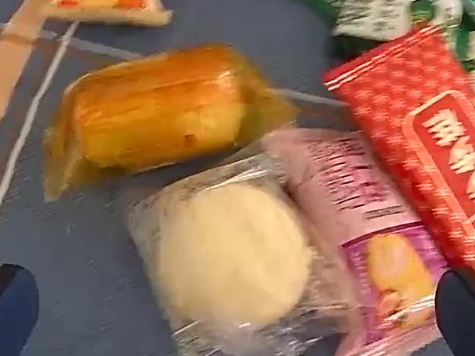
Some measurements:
How wide should I open the fingers to get around the yellow cake? -> That'd be about 0.045 metres.
Report the depth value at the pink packet seen at (378, 245). -> Approximately 0.164 metres.
what depth is the yellow cake at -> Its depth is about 0.184 metres.
How far is the red patterned packet seen at (447, 145) from me, looking through this camera? -> Maybe 0.178 metres.
